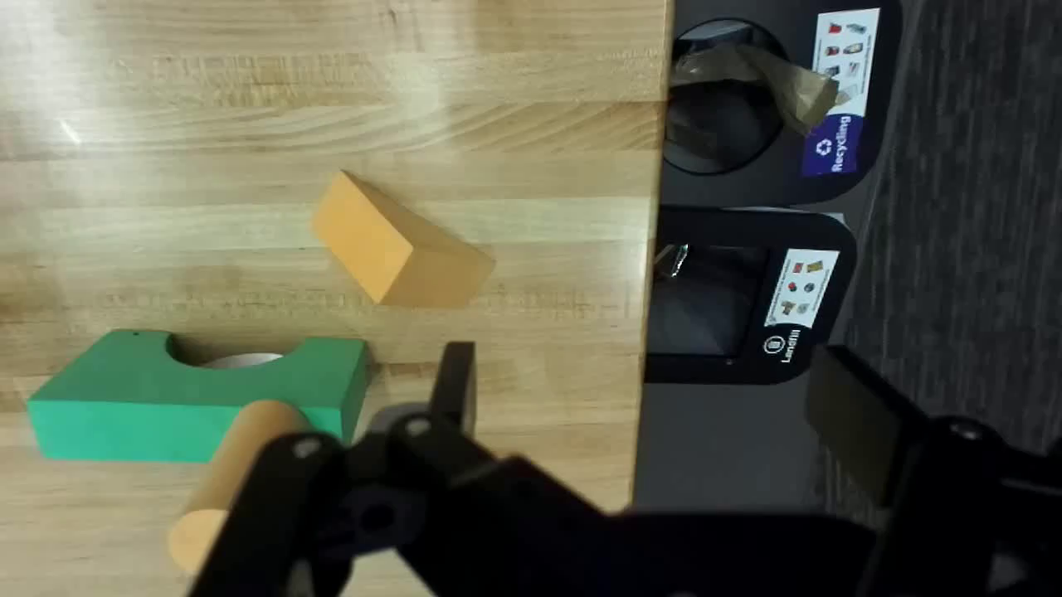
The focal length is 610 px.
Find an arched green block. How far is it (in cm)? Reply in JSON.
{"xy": [130, 407], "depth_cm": 30.1}
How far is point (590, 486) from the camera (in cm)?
43.8
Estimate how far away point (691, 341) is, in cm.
97.8
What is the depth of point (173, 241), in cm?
34.5
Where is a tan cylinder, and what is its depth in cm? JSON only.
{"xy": [267, 419], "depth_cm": 29.0}
